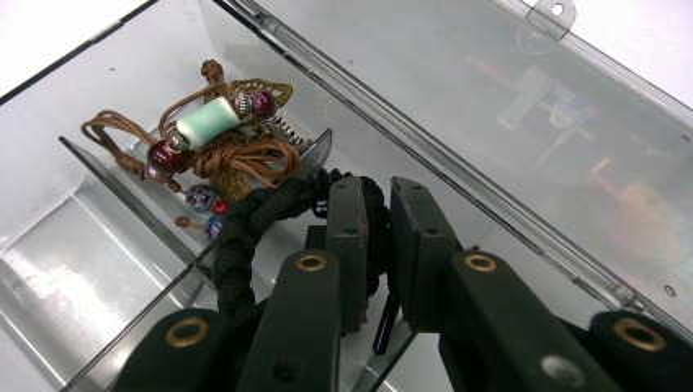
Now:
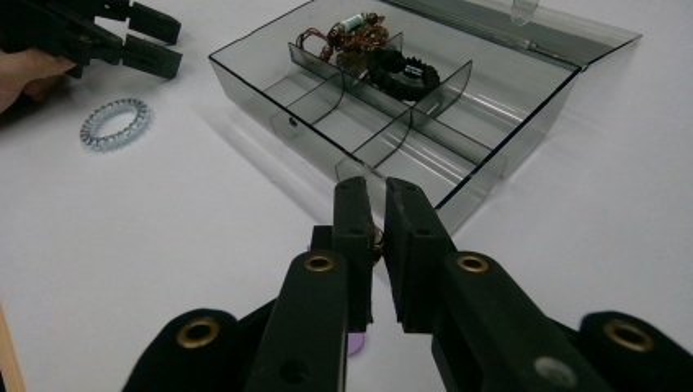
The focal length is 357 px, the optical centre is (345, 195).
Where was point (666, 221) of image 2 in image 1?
out of view
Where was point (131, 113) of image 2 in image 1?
out of view
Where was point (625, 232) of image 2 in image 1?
out of view
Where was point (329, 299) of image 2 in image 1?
on the gripper
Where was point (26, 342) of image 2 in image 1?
out of view
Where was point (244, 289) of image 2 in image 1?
out of view
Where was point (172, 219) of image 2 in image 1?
out of view
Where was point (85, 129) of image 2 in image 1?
out of view
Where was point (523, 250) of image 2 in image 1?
out of view
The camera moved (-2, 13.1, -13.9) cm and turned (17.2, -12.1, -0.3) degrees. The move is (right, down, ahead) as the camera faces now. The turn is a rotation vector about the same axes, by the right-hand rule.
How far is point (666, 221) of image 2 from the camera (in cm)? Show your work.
In image 1: out of view, so can't triangulate
Depth by eye ≈ 17.3 cm
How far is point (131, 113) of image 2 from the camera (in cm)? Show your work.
In image 1: out of view, so can't triangulate
Depth by eye ≈ 27.5 cm
